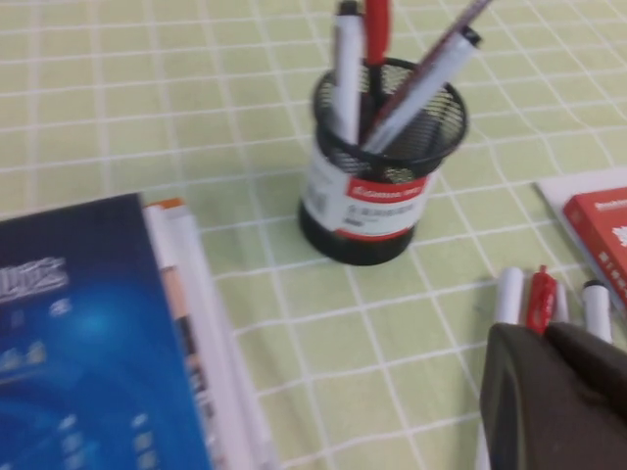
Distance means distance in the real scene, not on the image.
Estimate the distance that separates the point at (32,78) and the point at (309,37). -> 23.6 centimetres
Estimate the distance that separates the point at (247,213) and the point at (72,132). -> 14.7 centimetres
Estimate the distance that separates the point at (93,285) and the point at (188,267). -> 5.3 centimetres
